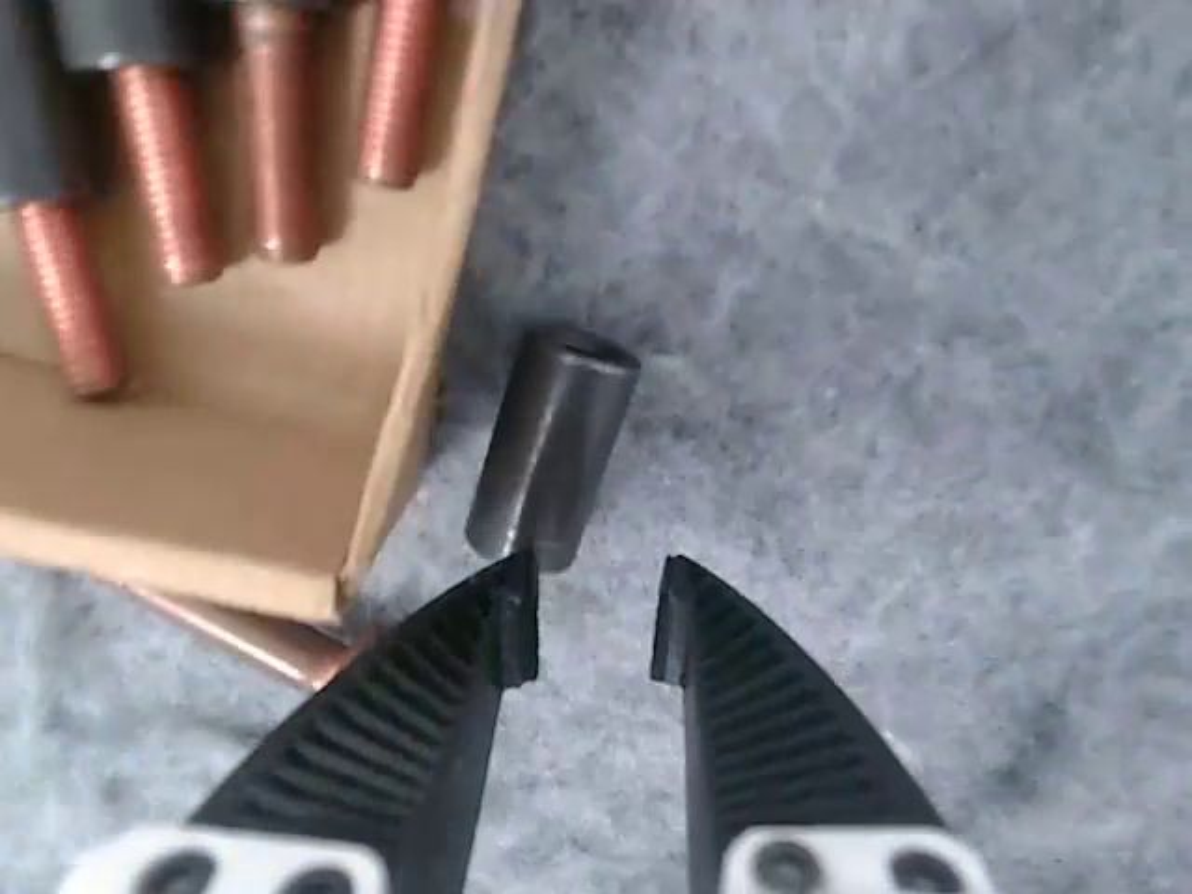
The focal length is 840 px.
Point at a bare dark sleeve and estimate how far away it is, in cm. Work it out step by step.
Pixel: (554, 449)
Endpoints: (515, 549), (588, 332)
Size in the image = √((588 − 515)² + (549 − 332)²) = 229 px
Physical size ≈ 3.6 cm
Depth = focal length × physical size ÷ size in the image = 840 × 3.6 ÷ 229 = 13.2 cm
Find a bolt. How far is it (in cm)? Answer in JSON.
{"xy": [263, 639], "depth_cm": 14.4}
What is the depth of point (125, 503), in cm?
11.3
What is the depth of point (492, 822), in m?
0.16
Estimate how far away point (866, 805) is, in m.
0.08
